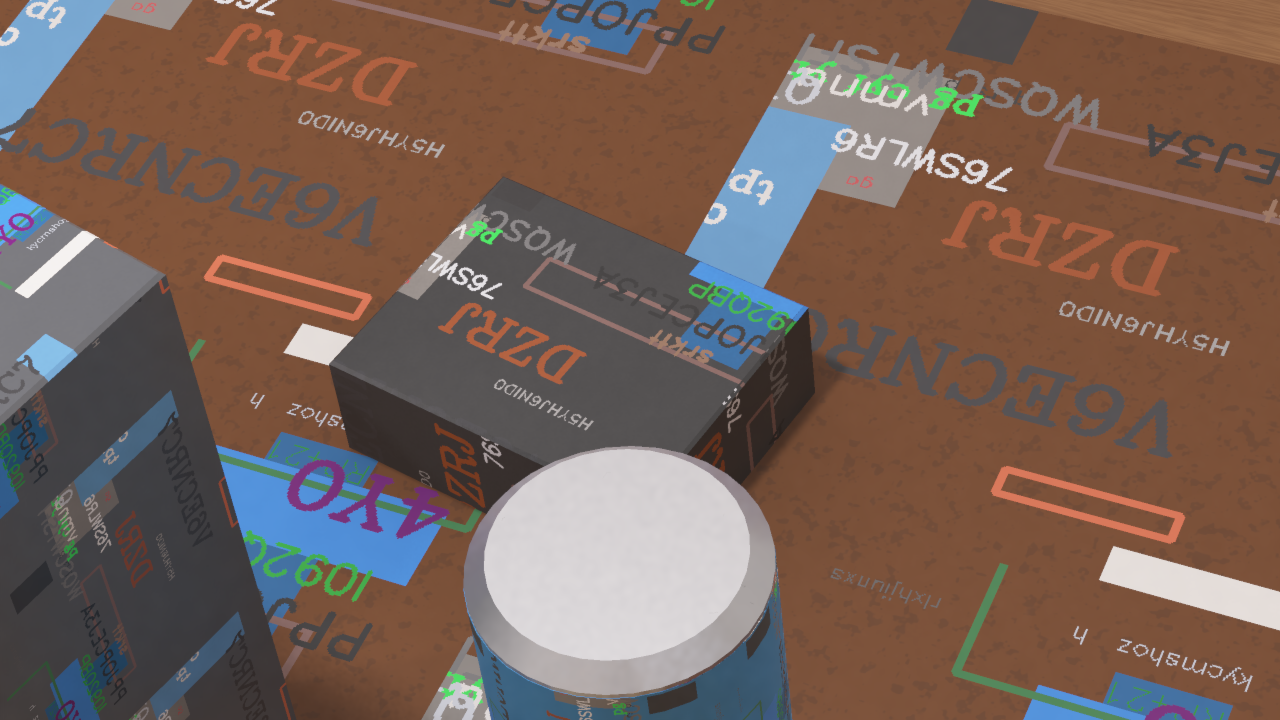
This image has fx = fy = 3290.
* **camera range gap the spot at (659, 29) over the box seen at (567, 353):** 111 mm
* **distance camera to the spot at (476, 708):** 700 mm
* **the spot at (26, 183) distance from viewpoint:** 818 mm
* **camera-to-spot at (611, 607) distance:** 546 mm
* **dist the spot at (586, 195) to the box seen at (567, 353):** 84 mm
* **the spot at (586, 195) distance to camera:** 798 mm
* **the spot at (26, 183) ↔ the spot at (476, 708) distance:** 205 mm
* **depth of the spot at (539, 371):** 721 mm
